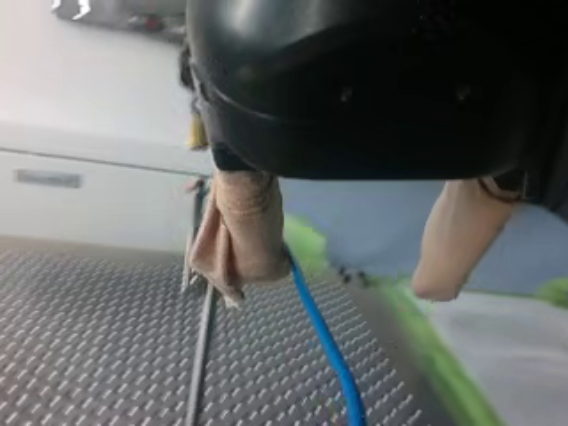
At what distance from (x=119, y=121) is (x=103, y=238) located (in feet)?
1.120

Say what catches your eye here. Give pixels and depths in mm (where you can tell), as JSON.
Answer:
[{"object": "blue cable", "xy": [325, 341]}, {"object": "thin post", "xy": [201, 347], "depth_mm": 314}]

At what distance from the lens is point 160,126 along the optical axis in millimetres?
1370

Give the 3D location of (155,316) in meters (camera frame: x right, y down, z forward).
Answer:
(-0.120, 0.098, 0.516)

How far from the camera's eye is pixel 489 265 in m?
0.869

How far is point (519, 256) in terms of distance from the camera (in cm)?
91.7

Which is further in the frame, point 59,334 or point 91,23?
point 91,23

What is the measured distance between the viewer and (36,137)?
120.8cm

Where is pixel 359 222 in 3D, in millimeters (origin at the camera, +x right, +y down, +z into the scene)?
(136, 17, 963)

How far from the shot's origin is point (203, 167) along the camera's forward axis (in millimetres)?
1192

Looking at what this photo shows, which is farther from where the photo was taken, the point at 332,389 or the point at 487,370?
the point at 487,370

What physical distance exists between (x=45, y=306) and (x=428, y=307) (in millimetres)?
418

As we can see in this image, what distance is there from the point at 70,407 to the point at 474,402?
1.019 ft

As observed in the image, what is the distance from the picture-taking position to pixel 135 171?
1132 mm

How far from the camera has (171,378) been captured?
16.24 inches

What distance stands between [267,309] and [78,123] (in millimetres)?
962

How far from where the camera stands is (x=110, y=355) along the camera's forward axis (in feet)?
1.424

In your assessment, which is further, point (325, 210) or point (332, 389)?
point (325, 210)
